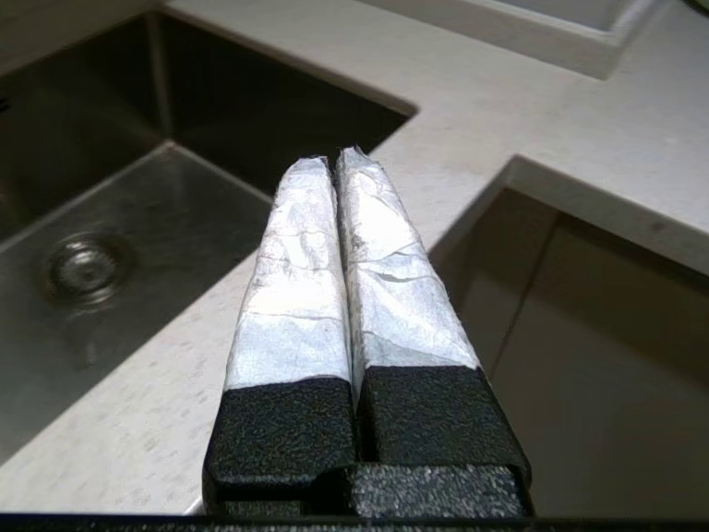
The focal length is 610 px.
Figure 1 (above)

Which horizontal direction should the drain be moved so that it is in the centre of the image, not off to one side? right
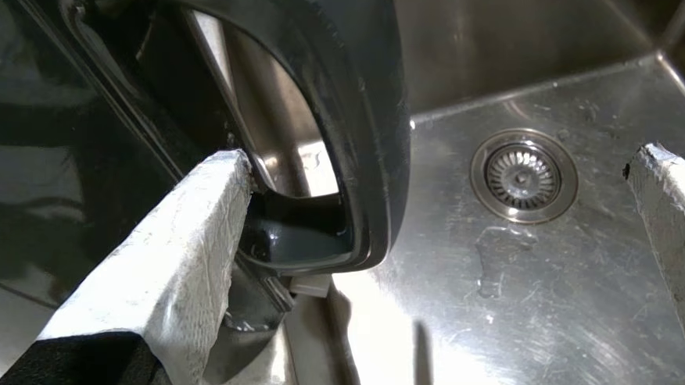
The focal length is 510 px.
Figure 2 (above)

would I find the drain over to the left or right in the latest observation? right
